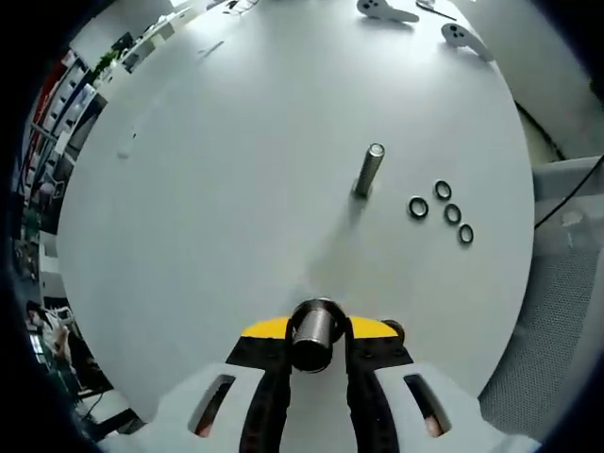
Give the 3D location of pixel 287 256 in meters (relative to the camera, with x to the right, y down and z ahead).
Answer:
(-0.022, 0.019, 0.147)

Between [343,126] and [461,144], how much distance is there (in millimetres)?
126

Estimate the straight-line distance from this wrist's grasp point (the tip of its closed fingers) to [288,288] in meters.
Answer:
0.027

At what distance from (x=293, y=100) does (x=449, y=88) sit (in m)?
0.205

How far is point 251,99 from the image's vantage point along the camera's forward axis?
0.179 m

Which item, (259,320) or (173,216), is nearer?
(259,320)

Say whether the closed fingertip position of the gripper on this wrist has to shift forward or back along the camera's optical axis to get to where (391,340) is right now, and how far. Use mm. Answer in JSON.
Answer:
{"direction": "back", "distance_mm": 50}

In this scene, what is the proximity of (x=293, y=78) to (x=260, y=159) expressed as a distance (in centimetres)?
11.5

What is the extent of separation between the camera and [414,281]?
13.7cm

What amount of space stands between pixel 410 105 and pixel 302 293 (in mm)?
210

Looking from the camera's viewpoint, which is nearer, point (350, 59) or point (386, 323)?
point (386, 323)

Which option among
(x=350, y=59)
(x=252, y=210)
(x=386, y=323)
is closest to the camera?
(x=386, y=323)

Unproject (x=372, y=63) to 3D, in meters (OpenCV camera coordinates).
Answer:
(0.070, -0.210, 0.180)

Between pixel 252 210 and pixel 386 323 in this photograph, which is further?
pixel 252 210

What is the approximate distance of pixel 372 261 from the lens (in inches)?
5.59

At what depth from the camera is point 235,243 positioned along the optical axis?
0.152 m

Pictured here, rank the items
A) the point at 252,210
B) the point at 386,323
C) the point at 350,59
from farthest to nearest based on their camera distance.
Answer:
1. the point at 350,59
2. the point at 252,210
3. the point at 386,323

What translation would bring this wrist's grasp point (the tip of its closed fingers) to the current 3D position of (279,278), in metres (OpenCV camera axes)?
(-0.025, -0.015, 0.021)

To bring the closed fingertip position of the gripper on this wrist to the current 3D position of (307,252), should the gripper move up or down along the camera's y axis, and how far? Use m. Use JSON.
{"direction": "up", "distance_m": 0.034}

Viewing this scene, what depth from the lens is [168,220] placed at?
0.162m

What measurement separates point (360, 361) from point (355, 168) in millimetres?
137

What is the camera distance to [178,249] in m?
0.156

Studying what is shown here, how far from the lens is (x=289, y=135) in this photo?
166 mm

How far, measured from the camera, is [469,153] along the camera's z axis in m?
0.151

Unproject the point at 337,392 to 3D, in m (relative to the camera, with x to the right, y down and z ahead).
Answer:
(0.017, 0.133, 0.125)

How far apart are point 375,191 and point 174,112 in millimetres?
287

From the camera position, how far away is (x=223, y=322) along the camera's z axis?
5.59 inches
